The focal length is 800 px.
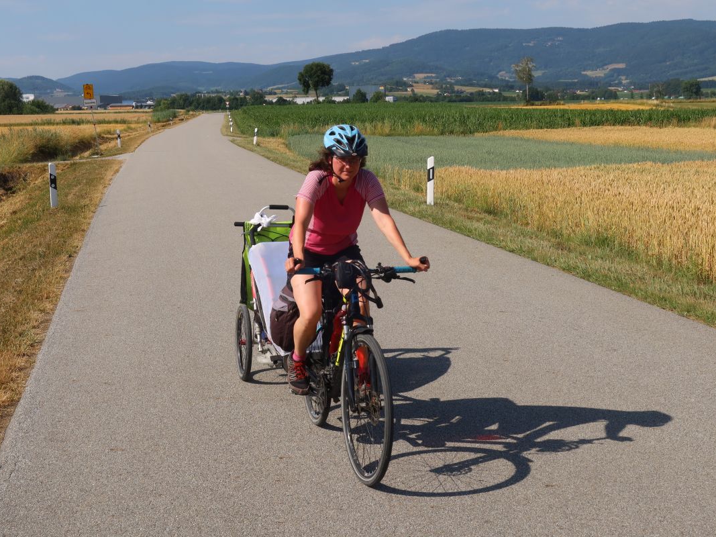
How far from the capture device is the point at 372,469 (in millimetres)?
4174

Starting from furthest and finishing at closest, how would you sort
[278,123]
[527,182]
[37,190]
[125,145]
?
[278,123]
[125,145]
[37,190]
[527,182]

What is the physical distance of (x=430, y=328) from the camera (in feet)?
23.4

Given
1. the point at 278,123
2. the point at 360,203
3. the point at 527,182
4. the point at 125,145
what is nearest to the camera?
the point at 360,203

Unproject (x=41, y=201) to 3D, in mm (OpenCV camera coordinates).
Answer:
(-7219, -1537, 18196)

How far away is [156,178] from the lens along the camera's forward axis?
881 inches

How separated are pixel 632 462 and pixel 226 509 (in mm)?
2153

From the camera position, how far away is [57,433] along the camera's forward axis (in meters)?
4.88

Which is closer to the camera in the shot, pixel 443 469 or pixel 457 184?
pixel 443 469

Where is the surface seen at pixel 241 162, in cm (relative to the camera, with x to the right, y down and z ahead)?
(-389, -354, 2685)

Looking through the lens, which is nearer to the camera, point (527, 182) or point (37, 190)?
point (527, 182)

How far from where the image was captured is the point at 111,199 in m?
17.7

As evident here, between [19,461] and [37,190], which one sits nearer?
[19,461]

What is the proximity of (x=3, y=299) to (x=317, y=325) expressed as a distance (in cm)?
514

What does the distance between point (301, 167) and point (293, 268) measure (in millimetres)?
20129

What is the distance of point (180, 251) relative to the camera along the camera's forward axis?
1124 cm

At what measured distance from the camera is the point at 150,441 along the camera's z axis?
4743 mm

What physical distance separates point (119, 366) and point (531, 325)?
352 centimetres

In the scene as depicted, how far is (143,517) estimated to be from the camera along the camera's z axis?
12.5 feet

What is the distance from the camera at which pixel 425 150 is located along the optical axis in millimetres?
32150

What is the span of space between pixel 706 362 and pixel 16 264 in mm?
8624

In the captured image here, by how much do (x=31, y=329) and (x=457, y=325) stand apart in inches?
153

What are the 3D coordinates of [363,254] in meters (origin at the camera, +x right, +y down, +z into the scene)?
(0.07, -0.18, 10.50)
